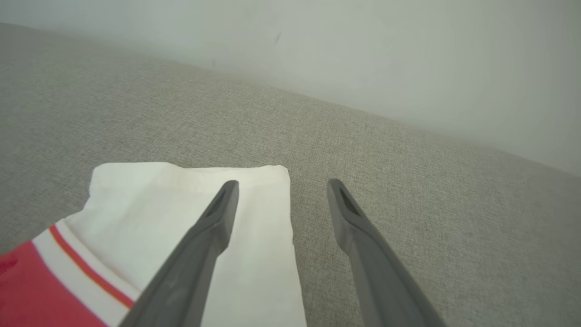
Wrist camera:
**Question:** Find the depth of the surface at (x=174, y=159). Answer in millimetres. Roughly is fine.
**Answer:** 176

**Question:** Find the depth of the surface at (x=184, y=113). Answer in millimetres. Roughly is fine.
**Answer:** 214

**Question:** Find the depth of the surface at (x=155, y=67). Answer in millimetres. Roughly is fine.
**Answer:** 266

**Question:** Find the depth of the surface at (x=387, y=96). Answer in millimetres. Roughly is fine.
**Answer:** 365

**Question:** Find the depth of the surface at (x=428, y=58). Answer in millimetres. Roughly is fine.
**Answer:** 308

